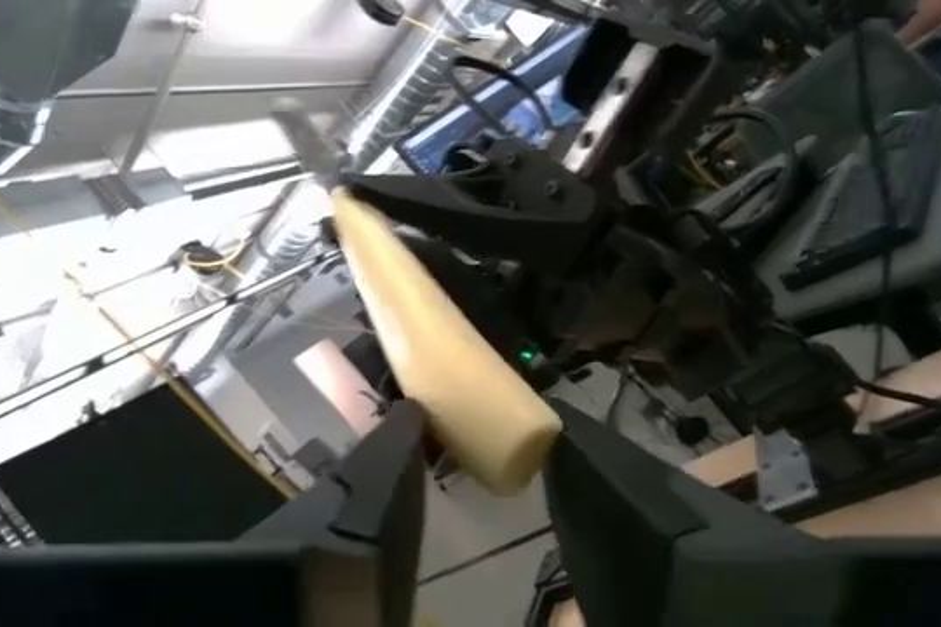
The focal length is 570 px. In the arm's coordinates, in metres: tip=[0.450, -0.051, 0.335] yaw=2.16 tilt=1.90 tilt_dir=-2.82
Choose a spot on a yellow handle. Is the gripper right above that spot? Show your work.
Yellow handle: pixel (499, 438)
Spot straight below the gripper: (476, 418)
Offset right in the image: about 0.001 m
Offset up in the image: about -0.018 m
Image right, in the arm's axes = (cos(yaw), sin(yaw)) = (cos(2.16), sin(2.16)) = (-0.556, 0.831)
Image up, in the arm's axes = (-sin(yaw), cos(yaw)) = (-0.831, -0.556)
Move = offset right * image right + offset up * image up = 0.001 * (-0.556, 0.831) + (-0.018) * (-0.831, -0.556) = (0.014, 0.011) m
Goal = tip + move = (0.450, -0.051) + (0.014, 0.011) = (0.464, -0.040) m
Distance to move = sqrt(0.014^2 + 0.011^2) = 0.018 m
Lined up (within 0.02 m)? 0.018 < 0.02, so yes
